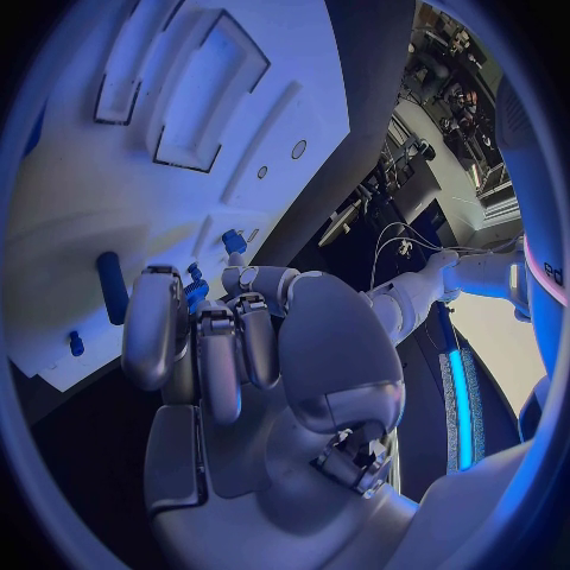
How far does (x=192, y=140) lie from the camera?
0.264ft

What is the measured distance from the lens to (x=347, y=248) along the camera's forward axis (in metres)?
1.983

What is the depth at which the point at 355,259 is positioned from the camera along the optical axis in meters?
1.958

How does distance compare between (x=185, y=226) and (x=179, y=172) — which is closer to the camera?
(x=179, y=172)

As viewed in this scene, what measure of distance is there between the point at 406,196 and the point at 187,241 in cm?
145.5

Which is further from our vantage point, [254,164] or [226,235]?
[226,235]

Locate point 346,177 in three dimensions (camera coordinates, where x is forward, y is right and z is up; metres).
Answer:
(0.384, 0.182, 0.239)

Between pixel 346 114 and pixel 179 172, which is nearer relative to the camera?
pixel 179 172

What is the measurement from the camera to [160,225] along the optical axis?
0.351 ft

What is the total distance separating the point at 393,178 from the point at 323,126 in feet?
4.289

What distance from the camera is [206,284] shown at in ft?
0.789

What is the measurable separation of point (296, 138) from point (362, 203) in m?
1.353

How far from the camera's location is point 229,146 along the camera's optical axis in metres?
0.105

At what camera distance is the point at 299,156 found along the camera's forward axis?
168 mm

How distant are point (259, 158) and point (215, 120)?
57mm

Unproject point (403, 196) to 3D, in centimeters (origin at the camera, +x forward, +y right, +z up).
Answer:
(97.2, 97.1, 56.3)

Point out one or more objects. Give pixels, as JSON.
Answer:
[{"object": "blue peg", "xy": [109, 285]}]

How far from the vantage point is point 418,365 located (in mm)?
1478
